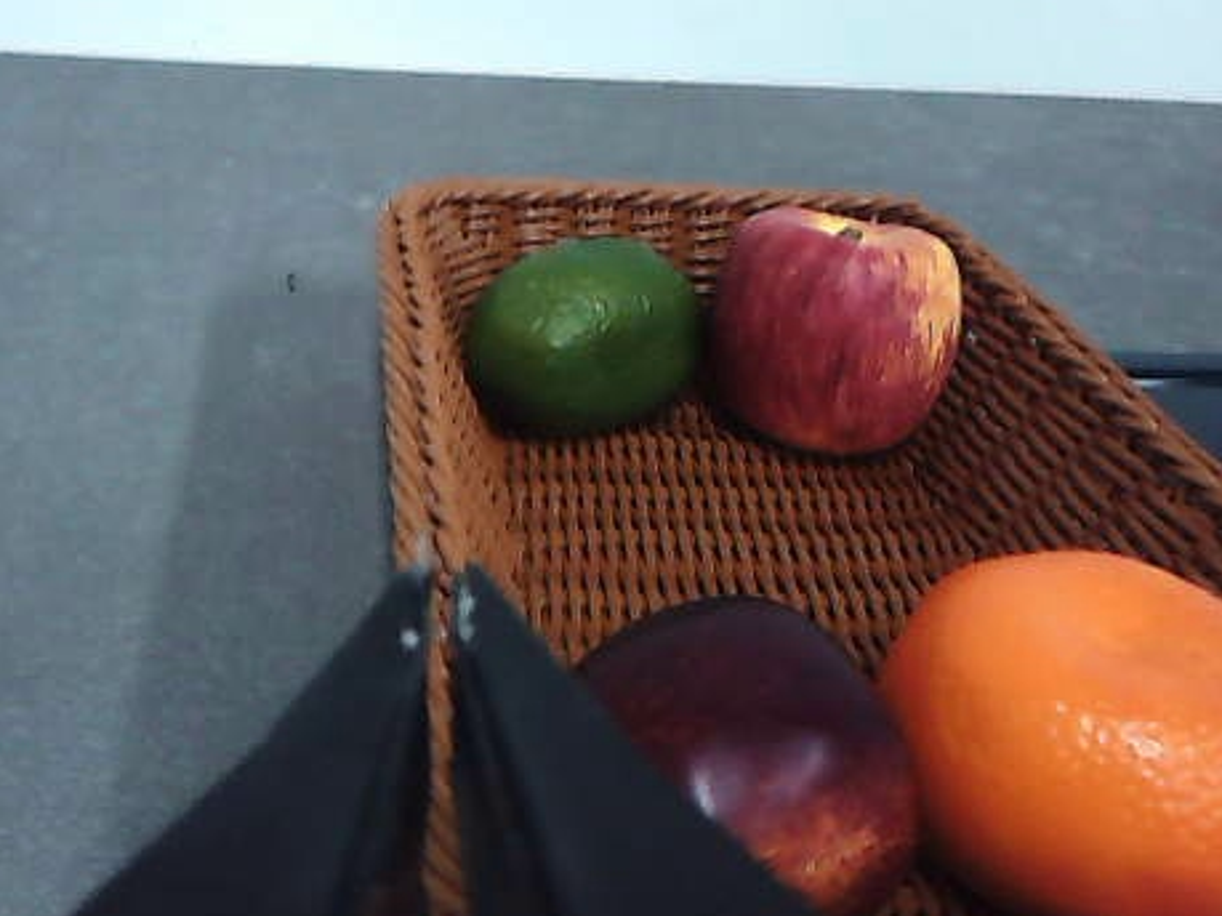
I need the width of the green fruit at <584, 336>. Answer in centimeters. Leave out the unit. 7.1
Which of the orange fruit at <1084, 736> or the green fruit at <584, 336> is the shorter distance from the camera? orange fruit
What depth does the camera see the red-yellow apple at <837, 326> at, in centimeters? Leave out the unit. 33.6
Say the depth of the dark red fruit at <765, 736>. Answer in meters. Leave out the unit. 0.199
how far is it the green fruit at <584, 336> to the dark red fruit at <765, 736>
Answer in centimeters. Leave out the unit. 15.7
